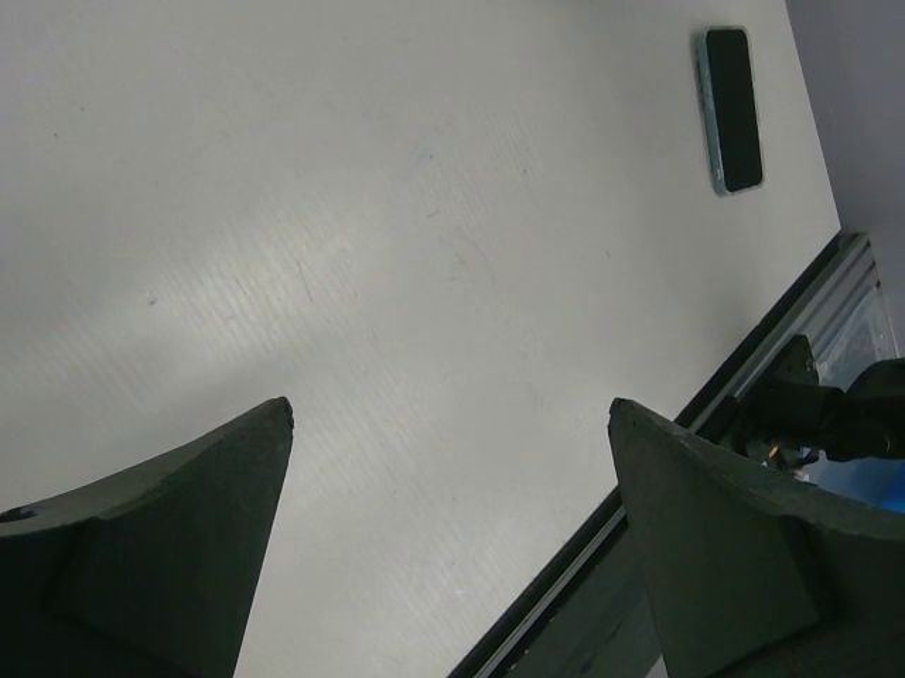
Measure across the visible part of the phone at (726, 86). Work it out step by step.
Actual size ≈ 14.5 cm
Edge pixels: (720, 29), (738, 190)
Size in the image = √((738 − 720)² + (190 − 29)²) = 162 px
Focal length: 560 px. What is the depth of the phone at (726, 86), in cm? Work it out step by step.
Distance from the camera = focal length × actual size ÷ size in the image = 560 × 14.5 ÷ 162 = 50.1 cm
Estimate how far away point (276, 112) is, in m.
0.298
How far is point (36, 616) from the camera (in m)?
0.060
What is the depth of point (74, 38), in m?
0.248
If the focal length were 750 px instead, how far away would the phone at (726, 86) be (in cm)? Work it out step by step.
Distance from the camera = focal length × actual size ÷ size in the image = 750 × 14.5 ÷ 162 = 67.1 cm
